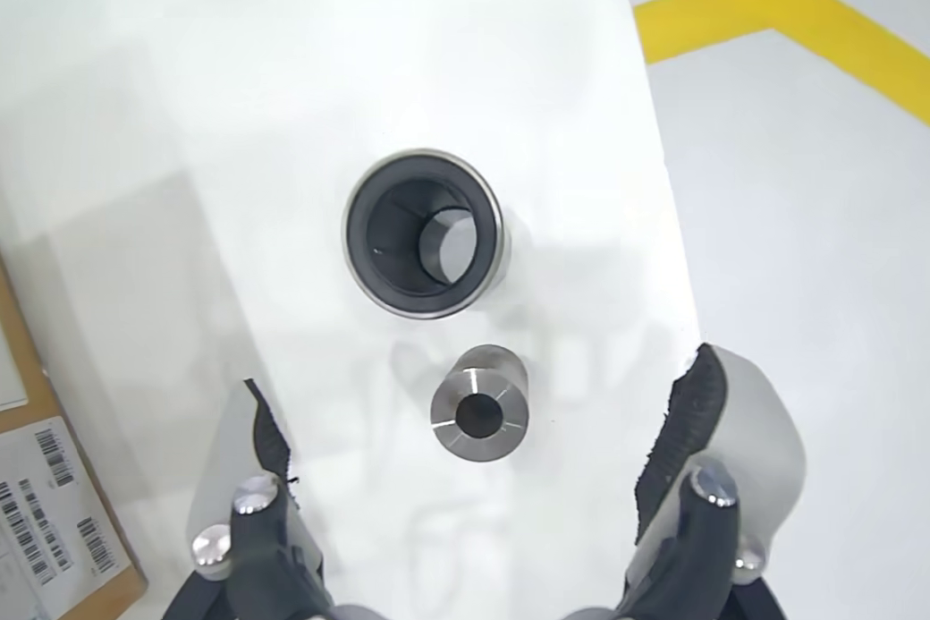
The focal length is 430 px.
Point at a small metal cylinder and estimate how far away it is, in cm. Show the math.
Pixel: (480, 410)
Edges: (431, 403), (528, 403)
Size in pixels = 528 - 431 = 97 px
True size ~ 3.6 cm
Distance from the camera = focal length * true size / size in pixels = 430 * 3.6 / 97 = 16.0 cm
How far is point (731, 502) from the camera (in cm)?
7.3
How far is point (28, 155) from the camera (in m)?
0.213
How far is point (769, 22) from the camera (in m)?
0.655
